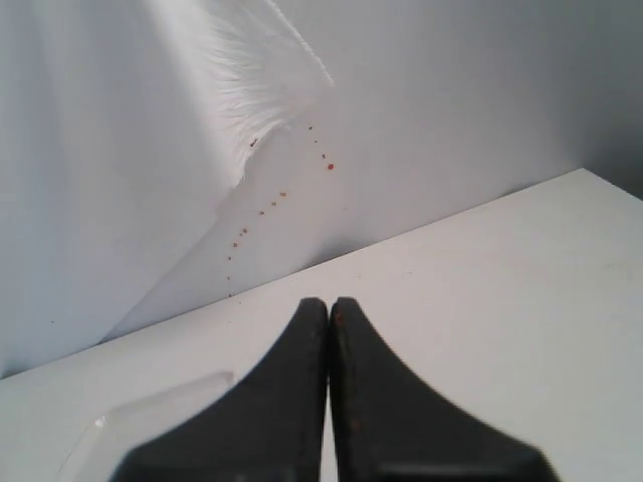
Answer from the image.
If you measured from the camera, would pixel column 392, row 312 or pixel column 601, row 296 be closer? pixel column 601, row 296
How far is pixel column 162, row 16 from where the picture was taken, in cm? 58.4
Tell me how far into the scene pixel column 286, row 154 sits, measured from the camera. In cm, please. 69.0
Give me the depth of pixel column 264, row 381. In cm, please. 7.8
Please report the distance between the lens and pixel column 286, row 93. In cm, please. 64.5
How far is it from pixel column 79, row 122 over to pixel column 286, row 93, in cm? 27.7
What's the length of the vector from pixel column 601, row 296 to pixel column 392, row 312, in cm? 20.2
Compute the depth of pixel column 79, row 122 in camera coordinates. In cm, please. 66.0
